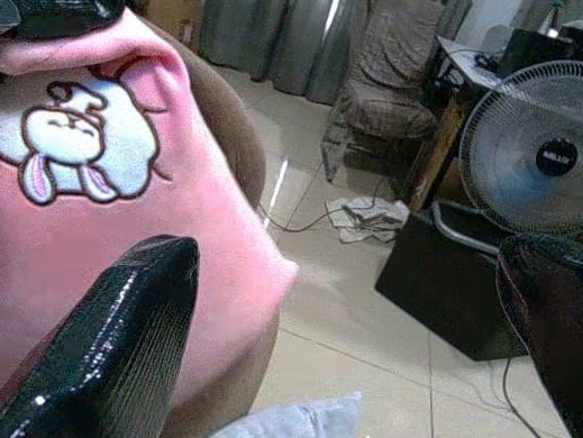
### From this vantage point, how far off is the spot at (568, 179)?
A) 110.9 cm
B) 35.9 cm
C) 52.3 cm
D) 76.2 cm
A)

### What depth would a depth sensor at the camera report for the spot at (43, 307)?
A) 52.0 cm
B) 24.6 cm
B)

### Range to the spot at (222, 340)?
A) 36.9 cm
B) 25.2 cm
A)

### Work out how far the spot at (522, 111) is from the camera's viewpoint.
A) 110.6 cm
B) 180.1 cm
A)

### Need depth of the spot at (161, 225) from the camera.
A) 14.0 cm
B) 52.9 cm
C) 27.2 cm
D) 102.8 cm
C)

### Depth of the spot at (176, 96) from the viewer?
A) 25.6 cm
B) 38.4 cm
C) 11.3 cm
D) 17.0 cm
A)

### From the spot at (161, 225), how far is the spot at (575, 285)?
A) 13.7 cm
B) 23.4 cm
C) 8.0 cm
B)

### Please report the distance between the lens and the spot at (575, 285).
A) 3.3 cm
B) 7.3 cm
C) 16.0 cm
B)

